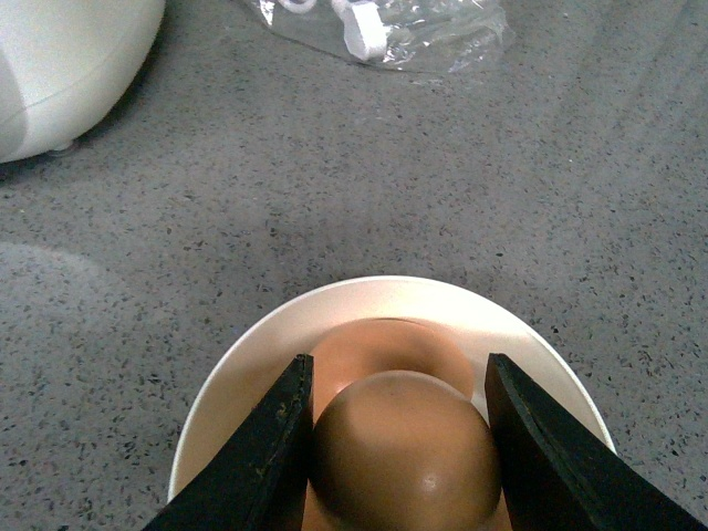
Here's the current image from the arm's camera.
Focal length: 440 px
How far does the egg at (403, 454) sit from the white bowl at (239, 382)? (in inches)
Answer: 2.6in
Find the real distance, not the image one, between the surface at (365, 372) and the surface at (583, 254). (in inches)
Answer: 5.3in
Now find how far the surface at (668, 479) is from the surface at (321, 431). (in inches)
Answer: 5.6in
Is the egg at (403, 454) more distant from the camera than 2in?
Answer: Yes
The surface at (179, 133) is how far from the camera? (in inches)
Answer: 9.7in
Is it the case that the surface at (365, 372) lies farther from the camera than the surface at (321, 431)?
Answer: Yes
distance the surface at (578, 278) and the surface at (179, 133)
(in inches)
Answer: 8.7in
